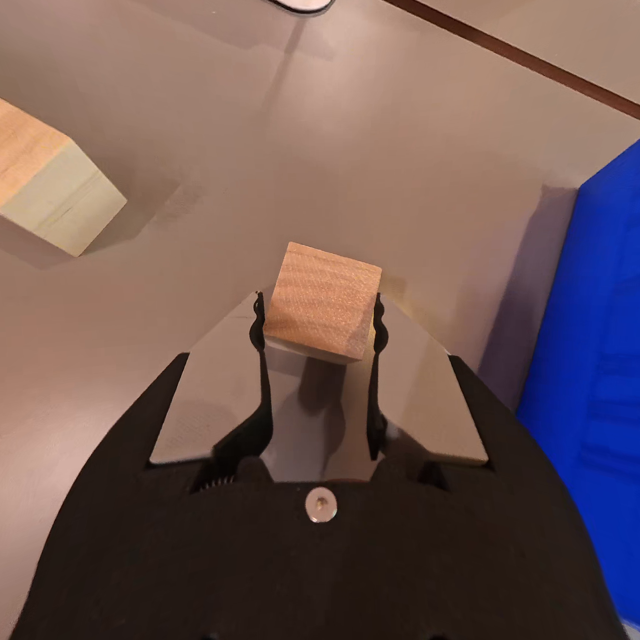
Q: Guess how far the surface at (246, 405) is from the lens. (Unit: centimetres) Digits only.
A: 7.3
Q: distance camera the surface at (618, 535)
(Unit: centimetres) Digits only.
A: 10.2
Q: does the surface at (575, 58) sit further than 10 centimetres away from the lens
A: yep
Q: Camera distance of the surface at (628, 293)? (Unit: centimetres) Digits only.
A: 14.3
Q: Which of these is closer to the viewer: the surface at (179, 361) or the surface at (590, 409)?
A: surface at (179, 361)
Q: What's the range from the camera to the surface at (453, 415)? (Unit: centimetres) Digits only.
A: 7.1
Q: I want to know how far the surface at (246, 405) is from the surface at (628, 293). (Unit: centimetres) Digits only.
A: 20.1
